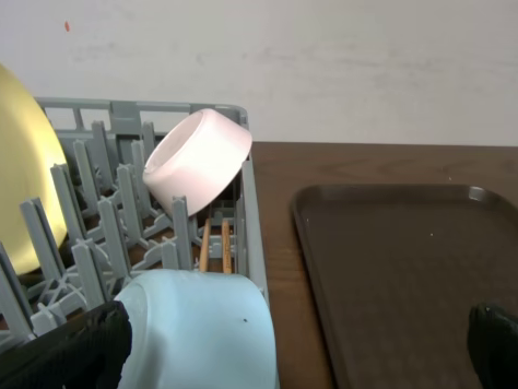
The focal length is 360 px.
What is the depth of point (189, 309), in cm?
15.0
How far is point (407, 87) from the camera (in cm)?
60.1
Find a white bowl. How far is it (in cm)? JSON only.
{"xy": [198, 157], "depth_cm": 31.3}
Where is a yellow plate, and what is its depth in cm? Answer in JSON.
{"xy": [3, 151], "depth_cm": 30.2}
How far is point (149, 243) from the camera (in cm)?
33.9
